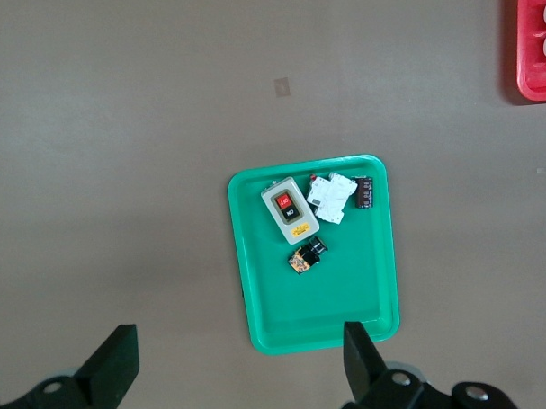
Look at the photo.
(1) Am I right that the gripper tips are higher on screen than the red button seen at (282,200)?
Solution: no
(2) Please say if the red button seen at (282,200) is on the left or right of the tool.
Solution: right
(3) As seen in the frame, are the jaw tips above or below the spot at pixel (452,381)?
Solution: above
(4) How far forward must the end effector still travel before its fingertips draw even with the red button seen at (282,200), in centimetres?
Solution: 39.1
